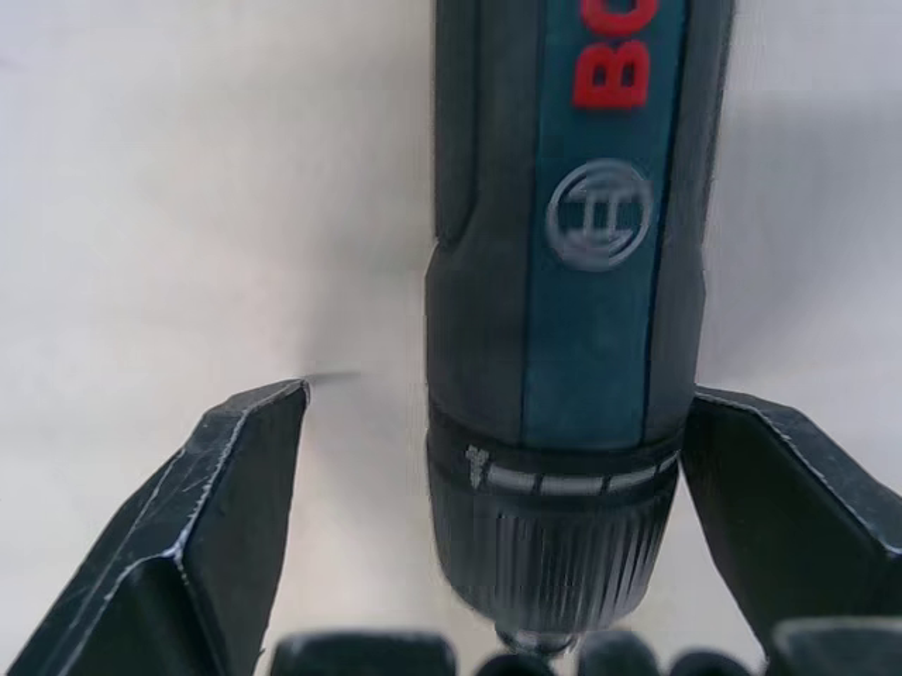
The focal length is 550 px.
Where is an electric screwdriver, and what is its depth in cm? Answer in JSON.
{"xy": [578, 106], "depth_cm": 5.9}
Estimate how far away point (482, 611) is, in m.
0.088
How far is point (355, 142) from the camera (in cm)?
8.8
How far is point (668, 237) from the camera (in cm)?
6.6
